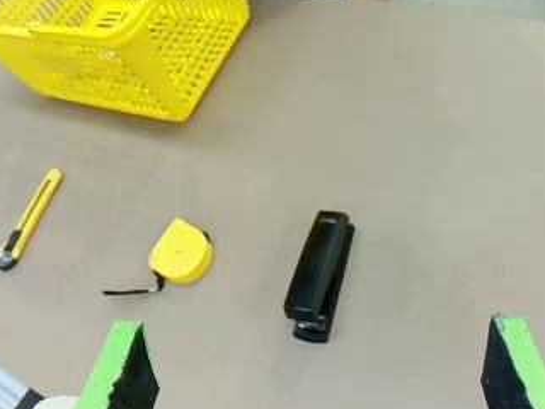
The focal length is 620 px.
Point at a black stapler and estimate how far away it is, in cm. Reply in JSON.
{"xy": [321, 268], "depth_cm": 53.3}
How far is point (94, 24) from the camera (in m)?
0.896
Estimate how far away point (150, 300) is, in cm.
60.5
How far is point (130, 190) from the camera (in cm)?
69.7
